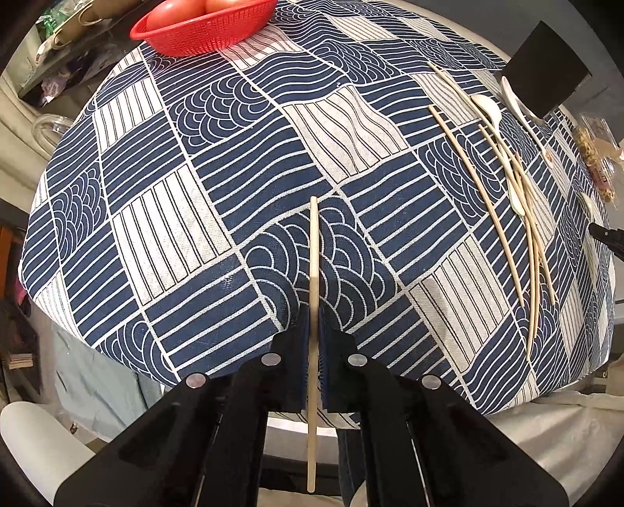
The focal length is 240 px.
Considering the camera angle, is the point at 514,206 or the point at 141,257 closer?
the point at 141,257

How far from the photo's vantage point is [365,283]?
0.135 m

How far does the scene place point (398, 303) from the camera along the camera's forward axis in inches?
5.28

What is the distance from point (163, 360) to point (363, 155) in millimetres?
186

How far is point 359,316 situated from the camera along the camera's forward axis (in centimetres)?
13.1

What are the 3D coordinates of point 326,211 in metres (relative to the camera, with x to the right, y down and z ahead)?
(0.009, -0.025, 0.142)

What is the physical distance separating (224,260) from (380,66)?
0.752 ft

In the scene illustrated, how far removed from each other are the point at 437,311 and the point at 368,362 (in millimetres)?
85

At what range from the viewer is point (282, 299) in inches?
5.11

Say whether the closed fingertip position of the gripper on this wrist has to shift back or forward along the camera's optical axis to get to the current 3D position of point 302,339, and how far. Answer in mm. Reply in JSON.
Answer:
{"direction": "back", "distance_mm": 39}

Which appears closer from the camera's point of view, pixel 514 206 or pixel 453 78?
pixel 514 206

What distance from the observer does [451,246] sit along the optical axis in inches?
5.70

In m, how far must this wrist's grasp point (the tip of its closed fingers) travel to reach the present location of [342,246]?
0.044

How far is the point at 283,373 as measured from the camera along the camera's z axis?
74mm

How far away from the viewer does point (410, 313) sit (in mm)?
133

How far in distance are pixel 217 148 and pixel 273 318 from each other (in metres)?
0.118

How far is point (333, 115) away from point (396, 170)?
62 mm

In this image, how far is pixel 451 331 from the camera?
133 mm

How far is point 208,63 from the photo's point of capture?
0.165 meters

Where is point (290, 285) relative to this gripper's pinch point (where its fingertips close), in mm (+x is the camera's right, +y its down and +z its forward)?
(-11, -17, 1)

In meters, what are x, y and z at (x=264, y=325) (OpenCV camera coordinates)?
(-0.026, 0.039, 0.126)

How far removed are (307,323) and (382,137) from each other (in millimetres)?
139

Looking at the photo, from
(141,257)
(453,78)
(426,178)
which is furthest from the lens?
(453,78)

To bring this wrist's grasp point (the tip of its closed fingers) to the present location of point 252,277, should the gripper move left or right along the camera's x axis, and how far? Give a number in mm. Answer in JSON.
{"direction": "left", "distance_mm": 32}

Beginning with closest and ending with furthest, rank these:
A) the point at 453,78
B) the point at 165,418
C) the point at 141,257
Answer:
the point at 165,418, the point at 141,257, the point at 453,78

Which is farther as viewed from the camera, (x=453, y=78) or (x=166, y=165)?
(x=453, y=78)

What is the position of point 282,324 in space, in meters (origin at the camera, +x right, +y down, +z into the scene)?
(-0.016, 0.039, 0.127)
